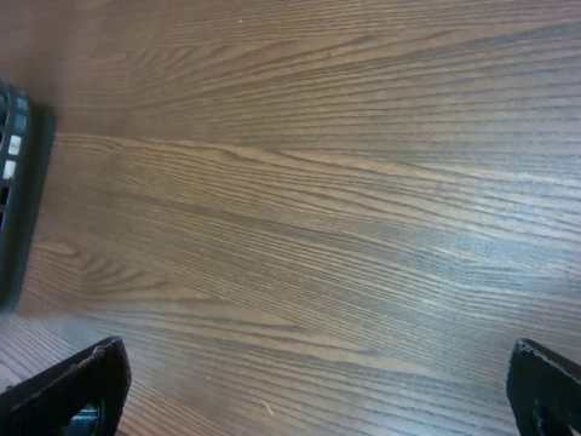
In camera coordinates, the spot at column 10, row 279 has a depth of 0.603 metres.
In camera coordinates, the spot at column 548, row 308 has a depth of 0.267 metres.
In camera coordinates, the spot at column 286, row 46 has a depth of 0.420 metres.
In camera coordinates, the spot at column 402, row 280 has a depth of 0.324 metres.
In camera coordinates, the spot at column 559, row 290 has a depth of 0.265 metres.
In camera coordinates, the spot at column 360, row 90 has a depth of 0.367 metres.
